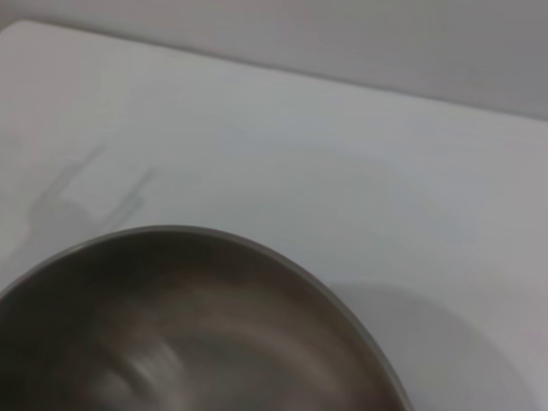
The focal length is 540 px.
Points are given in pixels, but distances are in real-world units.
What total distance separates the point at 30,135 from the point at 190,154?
18.5 centimetres

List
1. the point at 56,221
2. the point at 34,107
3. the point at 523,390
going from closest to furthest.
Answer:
the point at 523,390, the point at 56,221, the point at 34,107

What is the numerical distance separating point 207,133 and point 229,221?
10.2cm

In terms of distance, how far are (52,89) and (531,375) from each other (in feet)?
1.681

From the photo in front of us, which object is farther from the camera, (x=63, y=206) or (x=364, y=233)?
(x=63, y=206)

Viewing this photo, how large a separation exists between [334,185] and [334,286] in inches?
3.31

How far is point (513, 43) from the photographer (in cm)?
37.0

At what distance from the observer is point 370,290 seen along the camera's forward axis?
1.161ft

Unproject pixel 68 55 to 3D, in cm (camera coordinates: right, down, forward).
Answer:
(-22.7, -16.6, 61.0)

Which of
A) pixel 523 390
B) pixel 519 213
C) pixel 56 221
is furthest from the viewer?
pixel 56 221

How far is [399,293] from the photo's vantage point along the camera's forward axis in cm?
34.8

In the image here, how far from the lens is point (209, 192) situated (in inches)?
17.24

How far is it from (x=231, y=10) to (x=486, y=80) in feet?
0.722

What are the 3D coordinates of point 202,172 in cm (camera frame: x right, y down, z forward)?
(-5.9, -2.8, 45.3)

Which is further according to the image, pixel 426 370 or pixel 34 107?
pixel 34 107

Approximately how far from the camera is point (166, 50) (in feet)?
1.857

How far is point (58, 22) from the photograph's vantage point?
646 millimetres

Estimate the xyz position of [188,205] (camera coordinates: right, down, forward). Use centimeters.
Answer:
(-6.8, 0.0, 43.5)

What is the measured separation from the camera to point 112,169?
483 millimetres

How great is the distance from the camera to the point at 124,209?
1.480ft

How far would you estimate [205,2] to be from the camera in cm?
48.4

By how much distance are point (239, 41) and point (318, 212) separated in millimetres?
201

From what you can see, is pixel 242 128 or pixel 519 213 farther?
pixel 242 128
